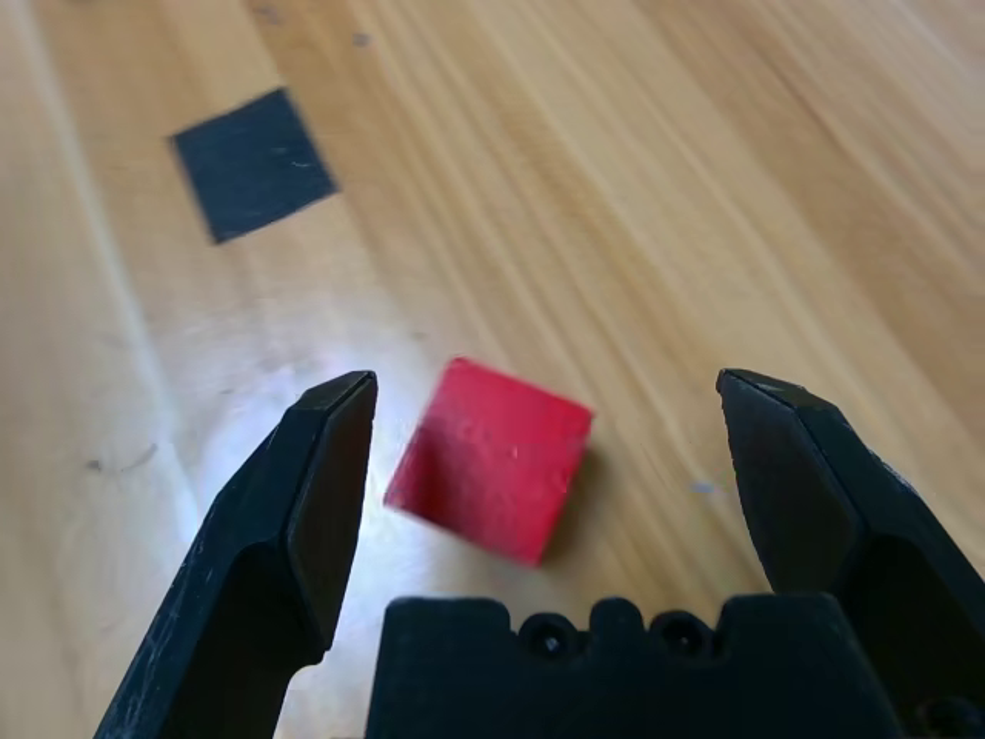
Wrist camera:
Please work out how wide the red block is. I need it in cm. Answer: 3.8cm
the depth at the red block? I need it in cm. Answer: 14.1cm
